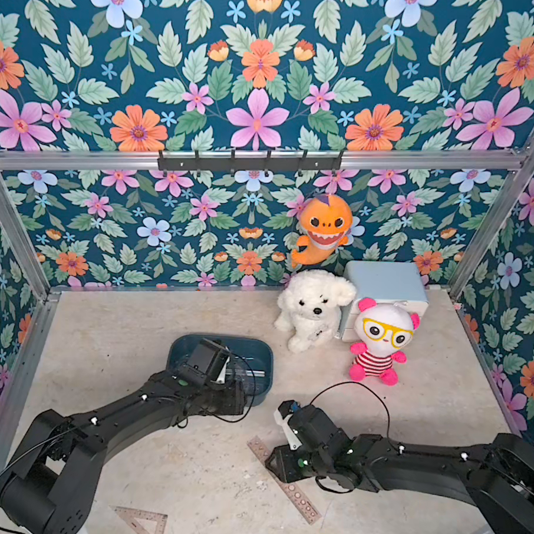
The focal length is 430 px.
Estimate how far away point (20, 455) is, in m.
0.485
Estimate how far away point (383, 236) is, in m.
1.134
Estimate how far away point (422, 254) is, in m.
1.180
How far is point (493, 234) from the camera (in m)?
1.092
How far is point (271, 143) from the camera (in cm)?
93.9
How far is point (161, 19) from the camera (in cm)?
75.8
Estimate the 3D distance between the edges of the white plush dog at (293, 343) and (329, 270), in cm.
21.0
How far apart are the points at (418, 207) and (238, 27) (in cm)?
59.6
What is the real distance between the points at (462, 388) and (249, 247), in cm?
63.3
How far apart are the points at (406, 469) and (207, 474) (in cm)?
44.3
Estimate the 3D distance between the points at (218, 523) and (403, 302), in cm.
62.2
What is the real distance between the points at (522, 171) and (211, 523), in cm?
101.0
